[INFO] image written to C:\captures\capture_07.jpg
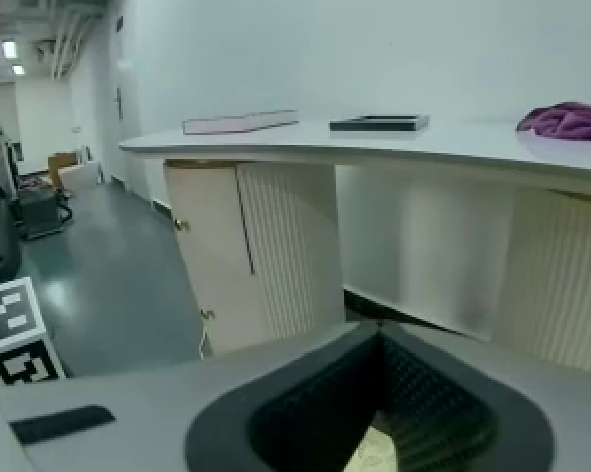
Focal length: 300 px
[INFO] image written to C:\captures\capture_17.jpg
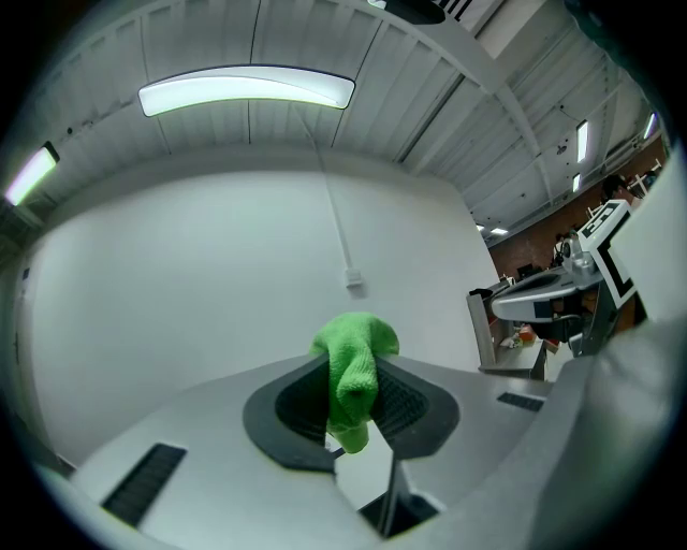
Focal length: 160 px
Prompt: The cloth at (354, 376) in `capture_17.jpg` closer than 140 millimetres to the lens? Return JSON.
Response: {"estimate": true}

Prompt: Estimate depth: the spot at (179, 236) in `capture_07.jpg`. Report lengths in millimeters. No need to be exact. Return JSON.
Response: {"estimate_mm": 664}

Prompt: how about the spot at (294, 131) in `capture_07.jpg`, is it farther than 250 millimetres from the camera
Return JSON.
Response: {"estimate": true}

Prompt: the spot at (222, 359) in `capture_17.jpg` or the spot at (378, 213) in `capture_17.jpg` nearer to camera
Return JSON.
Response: {"estimate": "spot at (222, 359) in `capture_17.jpg`"}

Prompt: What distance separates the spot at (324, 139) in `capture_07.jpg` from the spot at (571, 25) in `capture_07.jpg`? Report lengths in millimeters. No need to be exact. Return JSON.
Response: {"estimate_mm": 605}

